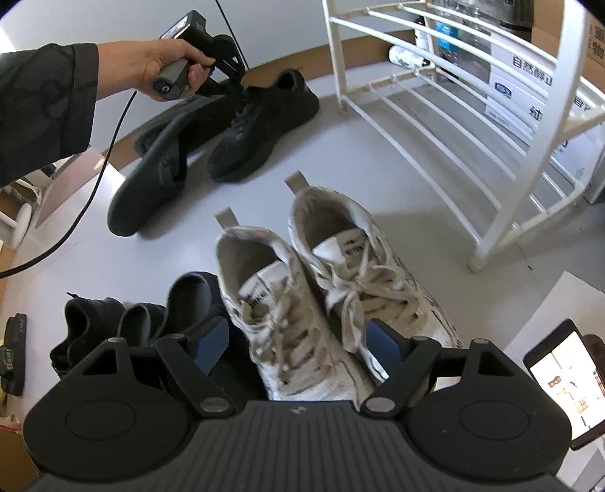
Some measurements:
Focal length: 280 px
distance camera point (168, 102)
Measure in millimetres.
578

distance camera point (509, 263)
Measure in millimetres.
293

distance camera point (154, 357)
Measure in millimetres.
79

